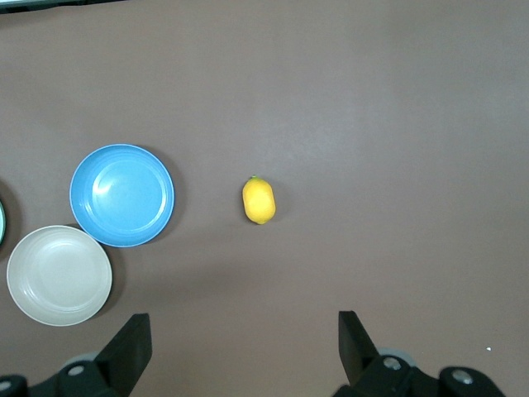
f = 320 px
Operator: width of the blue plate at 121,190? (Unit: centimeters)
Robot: 19.6 centimeters.
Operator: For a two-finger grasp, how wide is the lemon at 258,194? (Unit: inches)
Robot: 2.2 inches.
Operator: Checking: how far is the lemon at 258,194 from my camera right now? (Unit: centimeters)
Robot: 58.5 centimeters.
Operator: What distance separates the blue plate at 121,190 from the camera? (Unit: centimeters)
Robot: 62.3 centimeters.
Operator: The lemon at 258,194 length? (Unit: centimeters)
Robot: 9.2 centimeters.
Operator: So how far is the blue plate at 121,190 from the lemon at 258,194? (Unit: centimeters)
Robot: 27.0 centimeters.
